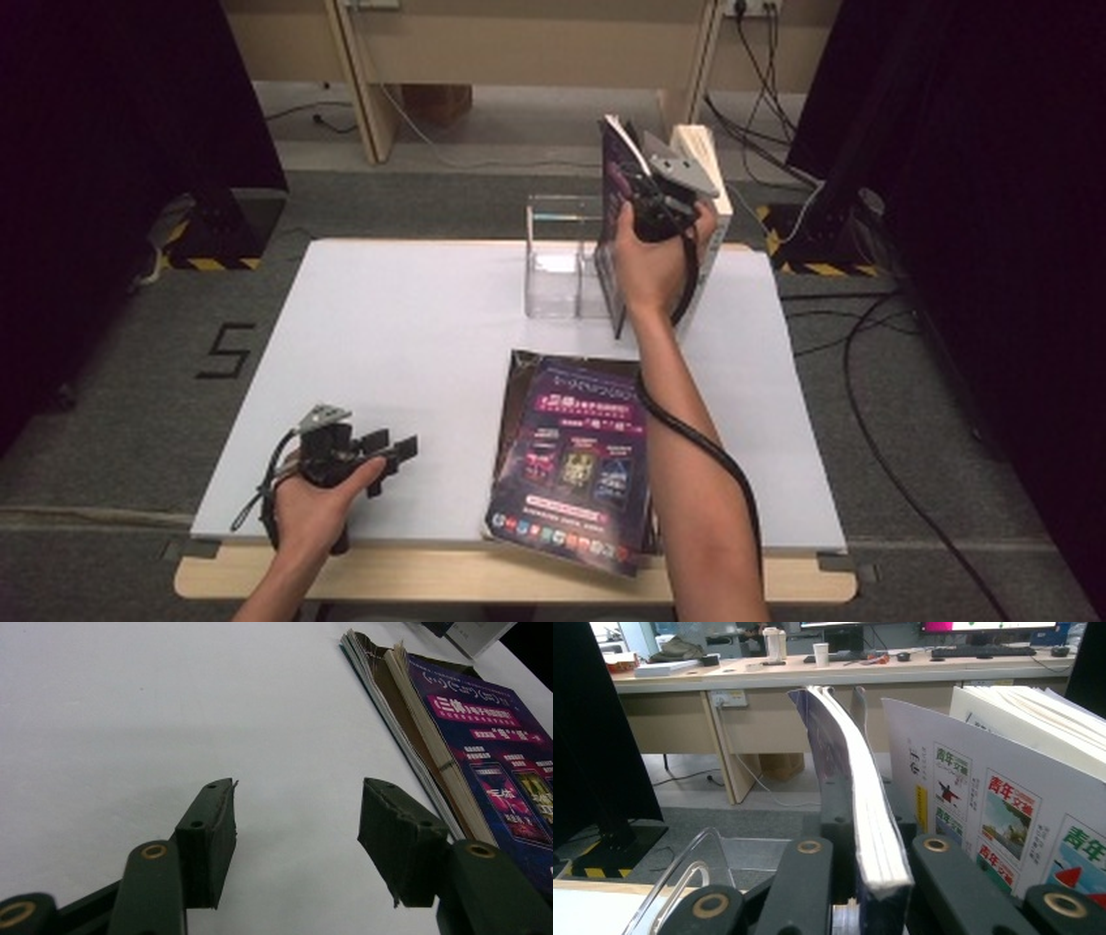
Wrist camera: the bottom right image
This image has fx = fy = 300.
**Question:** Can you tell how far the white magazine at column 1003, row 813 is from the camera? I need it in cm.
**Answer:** around 11.5 centimeters

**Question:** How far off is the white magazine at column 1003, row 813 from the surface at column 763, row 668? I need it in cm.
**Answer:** around 146.5 centimeters

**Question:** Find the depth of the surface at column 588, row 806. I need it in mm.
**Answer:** around 1314 millimeters

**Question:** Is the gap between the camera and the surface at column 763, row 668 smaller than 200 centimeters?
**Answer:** yep

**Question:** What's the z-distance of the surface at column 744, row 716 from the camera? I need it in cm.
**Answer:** around 146.5 centimeters

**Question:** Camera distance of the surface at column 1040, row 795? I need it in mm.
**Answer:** around 96 millimeters

